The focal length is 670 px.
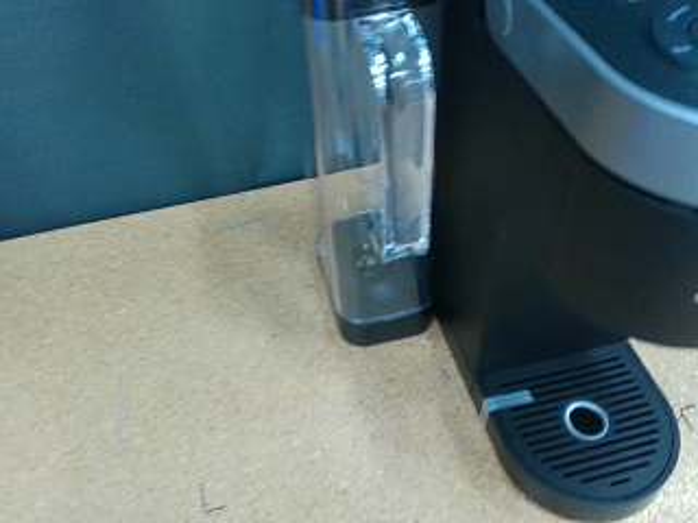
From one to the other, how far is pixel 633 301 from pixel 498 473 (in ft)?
0.71

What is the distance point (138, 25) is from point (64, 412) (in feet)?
0.98

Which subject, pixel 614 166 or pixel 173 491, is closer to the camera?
pixel 614 166

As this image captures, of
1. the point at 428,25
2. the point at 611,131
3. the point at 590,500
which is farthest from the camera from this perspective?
the point at 590,500

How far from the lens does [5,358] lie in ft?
1.72

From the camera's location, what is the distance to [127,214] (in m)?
0.64

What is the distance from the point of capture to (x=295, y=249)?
1.938ft

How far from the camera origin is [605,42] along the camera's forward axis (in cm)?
24.4

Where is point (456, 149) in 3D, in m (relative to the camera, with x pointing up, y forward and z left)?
(0.064, 0.382, -0.056)

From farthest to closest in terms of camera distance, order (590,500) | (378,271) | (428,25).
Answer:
(378,271) → (590,500) → (428,25)

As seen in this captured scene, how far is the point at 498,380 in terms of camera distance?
0.46 m

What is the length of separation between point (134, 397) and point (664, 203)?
0.40 metres

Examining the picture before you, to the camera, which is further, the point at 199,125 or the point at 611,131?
the point at 199,125

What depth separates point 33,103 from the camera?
54.2 cm

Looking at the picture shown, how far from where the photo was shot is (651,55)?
23.7 centimetres

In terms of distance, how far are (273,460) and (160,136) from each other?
1.003 feet

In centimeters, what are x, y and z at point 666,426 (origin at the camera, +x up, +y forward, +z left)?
(-10.7, 43.6, -19.8)

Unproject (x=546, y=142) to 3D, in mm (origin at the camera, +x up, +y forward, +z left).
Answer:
(49, 277, -77)

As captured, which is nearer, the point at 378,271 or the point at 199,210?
the point at 378,271

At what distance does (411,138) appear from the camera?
1.076 ft

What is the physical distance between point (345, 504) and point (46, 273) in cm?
33.4

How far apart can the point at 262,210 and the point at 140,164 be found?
0.12 metres

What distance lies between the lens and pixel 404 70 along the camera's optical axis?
306 millimetres
